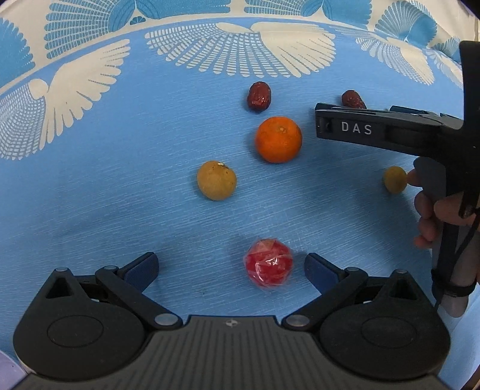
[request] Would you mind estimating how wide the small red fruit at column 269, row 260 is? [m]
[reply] 0.029
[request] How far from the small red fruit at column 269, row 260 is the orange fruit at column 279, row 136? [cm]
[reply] 8.6
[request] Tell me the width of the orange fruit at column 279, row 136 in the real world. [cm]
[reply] 3.5
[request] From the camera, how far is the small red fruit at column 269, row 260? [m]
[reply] 0.124
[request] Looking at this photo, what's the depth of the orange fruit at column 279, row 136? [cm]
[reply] 15.2
